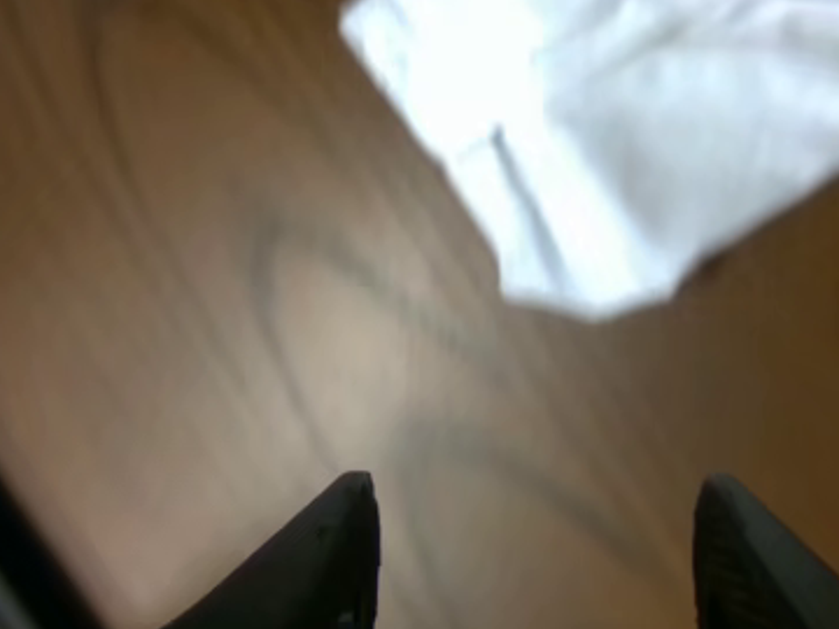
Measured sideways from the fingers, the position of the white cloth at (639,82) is 0.032 m right.
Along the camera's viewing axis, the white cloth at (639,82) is 0.238 m out.
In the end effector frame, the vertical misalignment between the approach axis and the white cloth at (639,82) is 0.022 m up.
